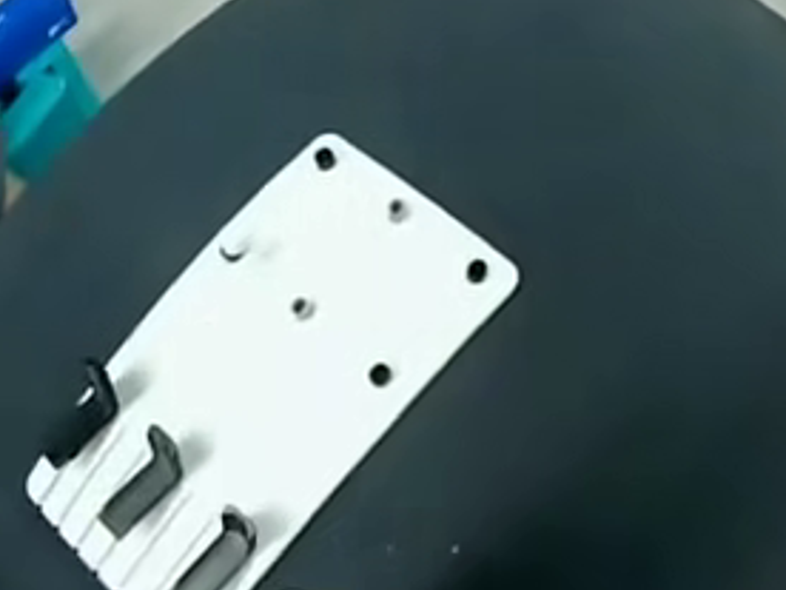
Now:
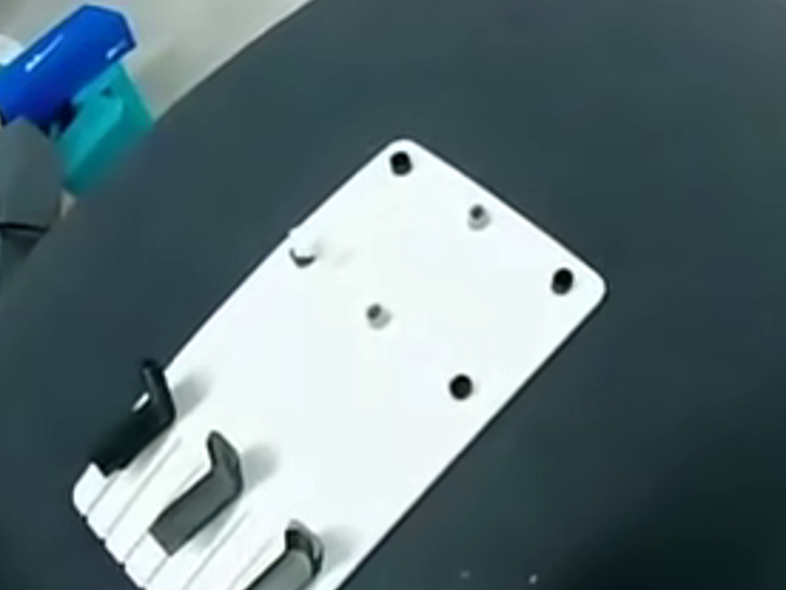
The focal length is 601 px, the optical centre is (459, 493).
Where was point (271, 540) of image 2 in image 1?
[210, 522]
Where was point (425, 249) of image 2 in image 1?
[347, 242]
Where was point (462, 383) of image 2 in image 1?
[381, 371]
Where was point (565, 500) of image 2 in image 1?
[479, 478]
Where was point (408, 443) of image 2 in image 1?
[332, 427]
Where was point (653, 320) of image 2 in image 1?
[566, 308]
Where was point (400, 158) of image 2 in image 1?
[324, 153]
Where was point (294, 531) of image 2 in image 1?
[230, 514]
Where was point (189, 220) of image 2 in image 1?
[126, 217]
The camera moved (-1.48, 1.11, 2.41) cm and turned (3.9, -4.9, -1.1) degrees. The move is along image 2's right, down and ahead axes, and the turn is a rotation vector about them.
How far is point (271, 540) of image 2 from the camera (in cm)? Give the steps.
In image 1: (210, 522)
Lens distortion: too large to triangulate
Depth by eye ≈ 30.2 cm
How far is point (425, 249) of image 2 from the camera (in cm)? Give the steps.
In image 1: (347, 242)
Lens distortion: too large to triangulate
Depth by eye ≈ 31.3 cm
